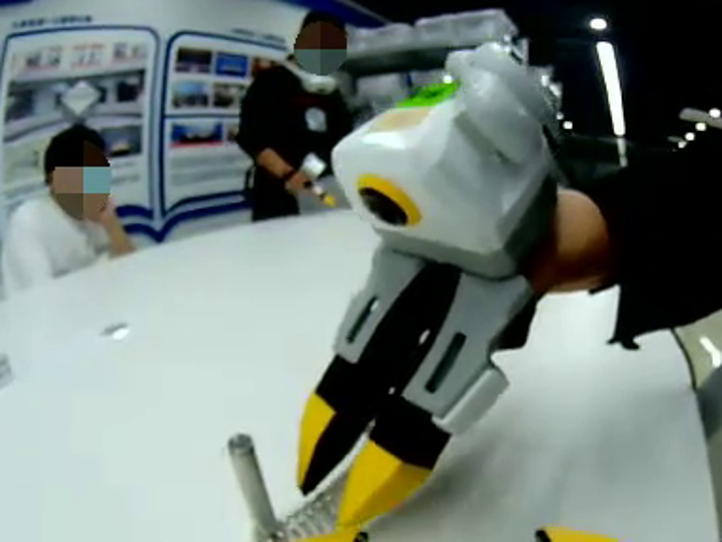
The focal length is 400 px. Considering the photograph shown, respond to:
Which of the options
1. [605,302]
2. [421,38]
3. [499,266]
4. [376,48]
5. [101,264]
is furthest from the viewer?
[376,48]

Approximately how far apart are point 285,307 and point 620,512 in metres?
0.41

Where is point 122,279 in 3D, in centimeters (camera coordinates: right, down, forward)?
(-47.0, -0.6, 69.0)

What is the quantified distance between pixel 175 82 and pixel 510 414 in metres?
2.49

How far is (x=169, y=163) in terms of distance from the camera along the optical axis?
2.14 m

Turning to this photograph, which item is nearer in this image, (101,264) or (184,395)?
(184,395)

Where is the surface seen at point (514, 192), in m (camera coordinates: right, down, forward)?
(0.053, -0.029, 0.133)

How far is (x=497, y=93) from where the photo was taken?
4.60 inches

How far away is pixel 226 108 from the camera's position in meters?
2.36

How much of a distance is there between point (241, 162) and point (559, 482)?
2682mm

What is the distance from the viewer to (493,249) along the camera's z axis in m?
0.14

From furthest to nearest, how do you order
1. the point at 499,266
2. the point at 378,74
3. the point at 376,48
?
the point at 378,74 → the point at 376,48 → the point at 499,266

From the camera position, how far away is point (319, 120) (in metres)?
1.64

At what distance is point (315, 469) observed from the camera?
0.17 meters

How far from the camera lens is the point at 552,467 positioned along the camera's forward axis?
7.55 inches

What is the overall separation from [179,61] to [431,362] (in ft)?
8.32

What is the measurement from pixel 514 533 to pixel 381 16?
157.95 inches

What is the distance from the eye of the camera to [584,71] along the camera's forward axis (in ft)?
11.70

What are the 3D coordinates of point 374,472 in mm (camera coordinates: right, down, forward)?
(3, 78, 144)

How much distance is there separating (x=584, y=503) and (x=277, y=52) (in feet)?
9.94

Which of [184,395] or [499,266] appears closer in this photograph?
[499,266]

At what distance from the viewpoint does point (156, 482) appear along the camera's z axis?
0.636ft
